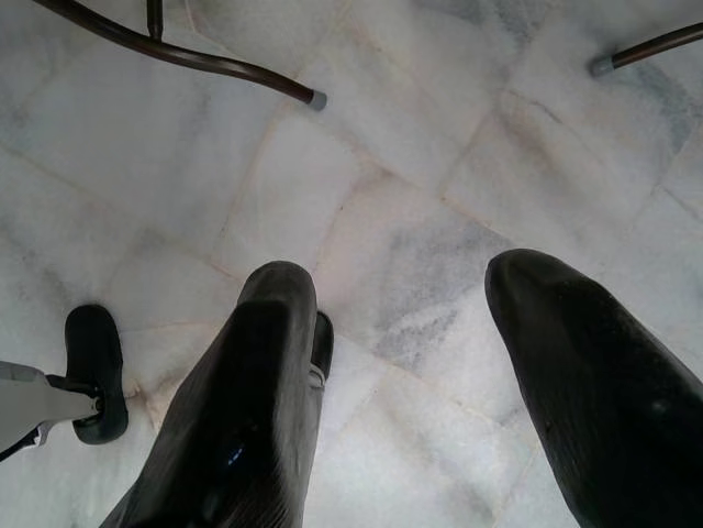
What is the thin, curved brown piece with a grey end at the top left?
A metal furniture leg

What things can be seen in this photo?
Two black gripper fingers, brown furniture legs with grey tips, a black foot-shaped object on a grey-white leg, part of another dark object behind a finger, and a marble floor.

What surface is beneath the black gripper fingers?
A pale marble floor

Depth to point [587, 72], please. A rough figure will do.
roughly 27 inches

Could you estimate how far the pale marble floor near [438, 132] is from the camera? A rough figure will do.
roughly 27 inches

